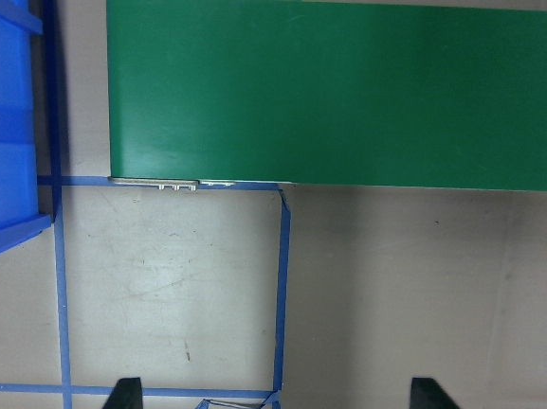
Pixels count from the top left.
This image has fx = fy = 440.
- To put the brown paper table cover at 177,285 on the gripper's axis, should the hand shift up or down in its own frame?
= down
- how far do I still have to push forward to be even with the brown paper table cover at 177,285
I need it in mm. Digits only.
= 315
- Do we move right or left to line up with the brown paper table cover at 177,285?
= left
